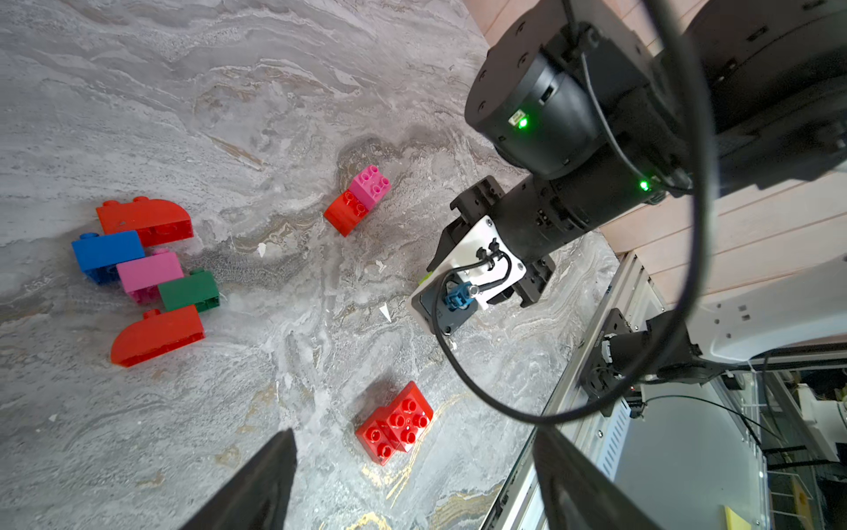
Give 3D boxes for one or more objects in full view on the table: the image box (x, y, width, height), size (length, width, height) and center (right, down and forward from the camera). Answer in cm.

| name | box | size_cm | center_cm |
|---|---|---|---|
| blue toy brick | [72, 231, 73, 53] | [3.1, 2.5, 3.1] | [-21.1, -0.6, 19.8] |
| pink toy brick | [117, 249, 67, 55] | [3.2, 2.2, 3.1] | [-19.0, 0.9, 20.6] |
| green toy brick | [158, 269, 61, 43] | [3.1, 2.2, 3.2] | [-17.0, 2.2, 21.3] |
| red toy brick | [97, 197, 96, 50] | [4.9, 2.5, 3.0] | [-20.2, -2.7, 21.4] |
| red toy brick | [355, 407, 39, 59] | [4.0, 2.2, 2.1] | [-4.4, 14.0, 25.2] |
| red toy brick | [324, 190, 45, 47] | [3.1, 3.0, 2.3] | [-8.2, -4.9, 30.9] |
| pink toy brick | [349, 165, 42, 46] | [3.4, 3.1, 4.1] | [-6.1, -7.2, 32.1] |

